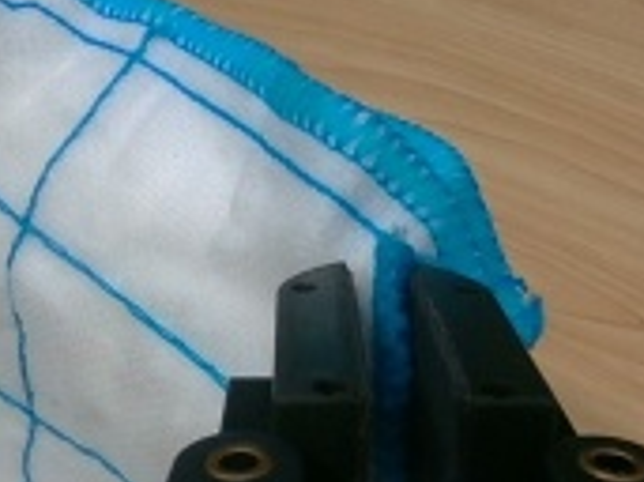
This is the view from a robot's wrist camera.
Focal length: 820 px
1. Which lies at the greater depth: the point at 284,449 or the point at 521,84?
The point at 521,84.
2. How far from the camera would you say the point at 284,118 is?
4.4 inches.
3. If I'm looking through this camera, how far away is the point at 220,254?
4.4 inches.
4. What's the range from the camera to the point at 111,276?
5.1 inches.
